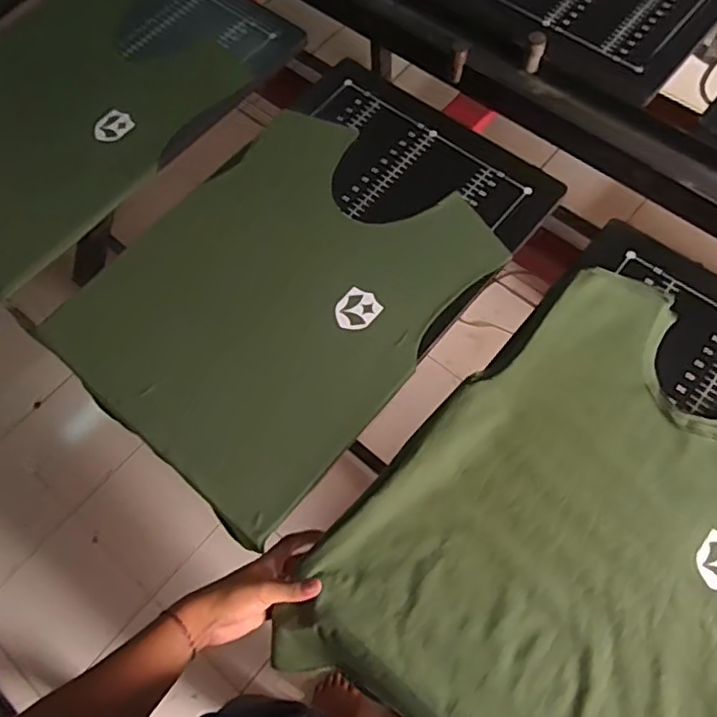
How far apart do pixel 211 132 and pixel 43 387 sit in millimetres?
1263

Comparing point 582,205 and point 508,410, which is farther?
point 582,205

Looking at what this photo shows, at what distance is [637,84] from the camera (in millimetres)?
890

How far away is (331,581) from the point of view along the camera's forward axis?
613 millimetres

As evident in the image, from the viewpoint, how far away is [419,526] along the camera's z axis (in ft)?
2.06

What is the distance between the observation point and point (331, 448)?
688mm

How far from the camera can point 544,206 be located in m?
0.80

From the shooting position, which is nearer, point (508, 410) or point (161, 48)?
point (508, 410)

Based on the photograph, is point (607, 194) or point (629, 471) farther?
point (607, 194)

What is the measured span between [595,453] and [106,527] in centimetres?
140.2

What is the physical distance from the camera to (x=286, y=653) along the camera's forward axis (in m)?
0.66

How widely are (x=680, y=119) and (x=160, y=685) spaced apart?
955 mm

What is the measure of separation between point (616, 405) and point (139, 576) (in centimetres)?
140.1

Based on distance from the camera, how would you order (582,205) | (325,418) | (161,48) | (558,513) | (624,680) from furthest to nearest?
(582,205) → (161,48) → (325,418) → (558,513) → (624,680)

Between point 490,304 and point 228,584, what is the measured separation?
137.9cm

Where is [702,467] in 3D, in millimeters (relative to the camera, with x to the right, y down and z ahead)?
(368, 116, 640)

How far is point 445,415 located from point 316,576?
218mm

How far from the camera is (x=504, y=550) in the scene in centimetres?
61.5

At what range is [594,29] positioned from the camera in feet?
3.03

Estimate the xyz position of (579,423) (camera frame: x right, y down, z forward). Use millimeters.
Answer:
(243, 72, 656)

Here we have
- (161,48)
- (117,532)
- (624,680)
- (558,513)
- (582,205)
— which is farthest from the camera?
(582,205)

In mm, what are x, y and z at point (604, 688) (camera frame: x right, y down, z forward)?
(232, 311, 564)

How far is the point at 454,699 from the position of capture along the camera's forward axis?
56.6cm
